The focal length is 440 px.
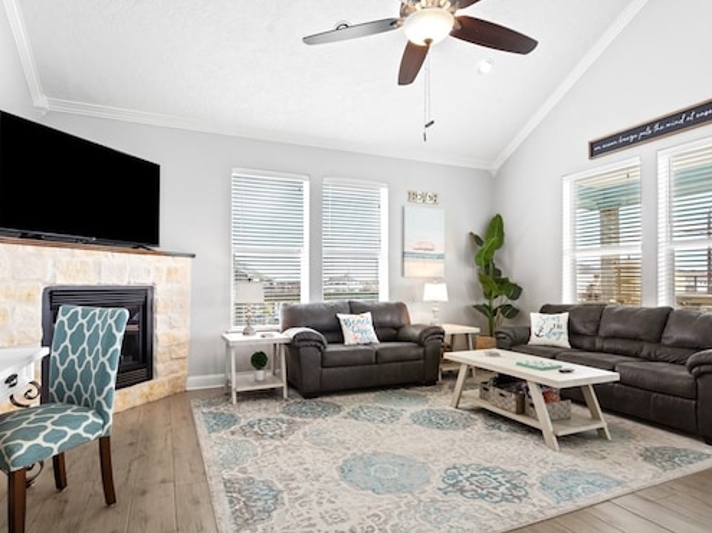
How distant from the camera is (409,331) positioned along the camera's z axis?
508cm

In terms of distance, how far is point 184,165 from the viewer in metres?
4.77

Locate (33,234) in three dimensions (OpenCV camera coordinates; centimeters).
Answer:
(-254, -25, 344)

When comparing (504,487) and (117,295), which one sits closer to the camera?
(504,487)

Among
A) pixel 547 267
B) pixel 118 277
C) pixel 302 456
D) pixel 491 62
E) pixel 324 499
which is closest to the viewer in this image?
pixel 324 499

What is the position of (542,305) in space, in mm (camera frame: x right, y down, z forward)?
(2363, 493, 5667)

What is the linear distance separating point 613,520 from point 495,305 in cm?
431

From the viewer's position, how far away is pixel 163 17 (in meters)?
3.62

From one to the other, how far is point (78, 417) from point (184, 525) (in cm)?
72

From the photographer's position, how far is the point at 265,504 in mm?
2250

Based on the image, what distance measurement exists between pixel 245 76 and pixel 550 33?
121 inches

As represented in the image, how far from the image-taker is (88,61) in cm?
388

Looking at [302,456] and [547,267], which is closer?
[302,456]

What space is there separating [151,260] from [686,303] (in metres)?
5.13

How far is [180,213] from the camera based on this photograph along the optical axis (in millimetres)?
4714

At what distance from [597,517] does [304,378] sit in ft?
8.71

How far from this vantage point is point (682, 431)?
3378mm

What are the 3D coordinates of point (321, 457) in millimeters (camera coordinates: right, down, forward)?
(-225, 1239, 2861)

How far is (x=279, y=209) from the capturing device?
5252 millimetres

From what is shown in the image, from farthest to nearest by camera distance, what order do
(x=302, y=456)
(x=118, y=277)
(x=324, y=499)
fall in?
(x=118, y=277) → (x=302, y=456) → (x=324, y=499)

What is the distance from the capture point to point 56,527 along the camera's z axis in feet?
6.61

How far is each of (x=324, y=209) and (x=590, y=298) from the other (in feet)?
10.9

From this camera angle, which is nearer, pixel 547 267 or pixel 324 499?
pixel 324 499
